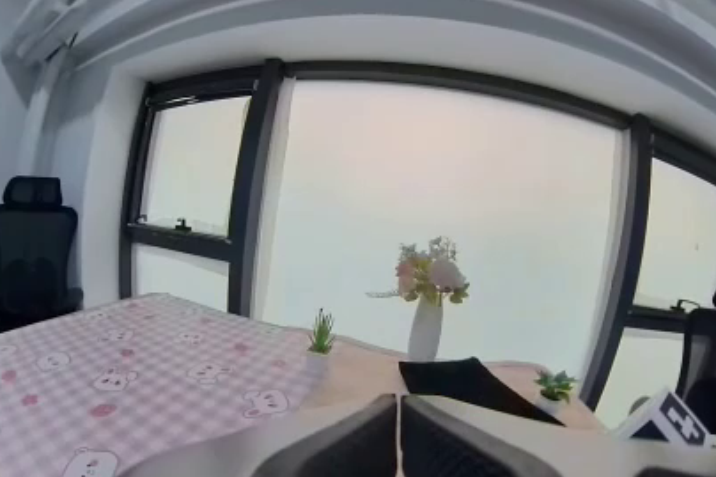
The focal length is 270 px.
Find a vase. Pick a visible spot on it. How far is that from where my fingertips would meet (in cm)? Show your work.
Where the fingertips would meet: pixel (416, 386), depth ≈ 11.0 cm
Vase: pixel (428, 316), depth ≈ 62.5 cm
Ahead = object depth − fingertip depth = 62.5 − 11.0 = 51.5 cm
Right of the fingertips ≈ 6.2 cm
Down from the fingertips ≈ 7.2 cm
Straight-line distance = √(ahead² + right² + down²) = √(51.5² + 6.2² + 7.2²) = 52.4 cm
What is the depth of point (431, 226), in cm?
109.1
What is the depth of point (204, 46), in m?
0.835
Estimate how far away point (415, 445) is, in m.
0.095
